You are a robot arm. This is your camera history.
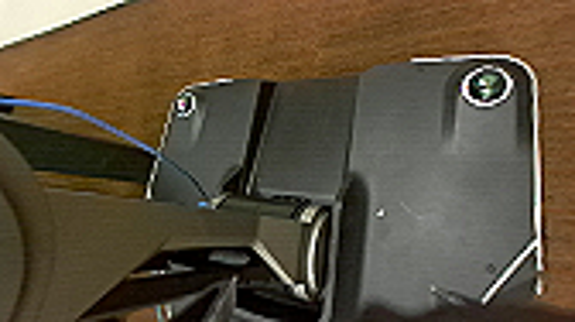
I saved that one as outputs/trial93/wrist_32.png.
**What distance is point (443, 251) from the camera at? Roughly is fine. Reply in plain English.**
It's 39 cm away.

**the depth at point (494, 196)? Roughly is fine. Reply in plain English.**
Depth: 38 cm.

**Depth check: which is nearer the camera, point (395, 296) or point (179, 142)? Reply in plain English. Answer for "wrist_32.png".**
Point (395, 296), by the look of it.

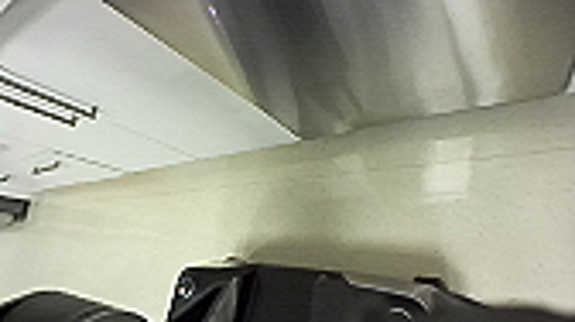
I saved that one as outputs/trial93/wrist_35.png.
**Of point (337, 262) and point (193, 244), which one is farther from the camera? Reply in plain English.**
Looks like point (193, 244).

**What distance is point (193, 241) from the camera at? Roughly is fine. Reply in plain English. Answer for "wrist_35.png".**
125 cm, roughly.

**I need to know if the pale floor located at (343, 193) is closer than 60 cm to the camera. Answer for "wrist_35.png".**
nope

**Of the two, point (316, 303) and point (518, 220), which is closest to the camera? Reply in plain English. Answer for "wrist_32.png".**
It's point (518, 220).

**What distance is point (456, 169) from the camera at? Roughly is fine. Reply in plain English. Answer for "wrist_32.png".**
It's 41 cm away.

